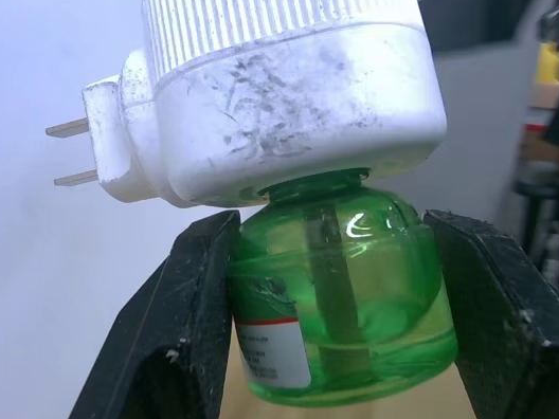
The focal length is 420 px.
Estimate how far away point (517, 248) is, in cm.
7.1
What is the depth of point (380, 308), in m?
0.072
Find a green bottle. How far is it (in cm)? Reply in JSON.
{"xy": [343, 297], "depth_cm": 7.1}
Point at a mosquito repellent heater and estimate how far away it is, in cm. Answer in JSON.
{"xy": [276, 74], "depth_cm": 6.6}
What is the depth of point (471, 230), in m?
0.077
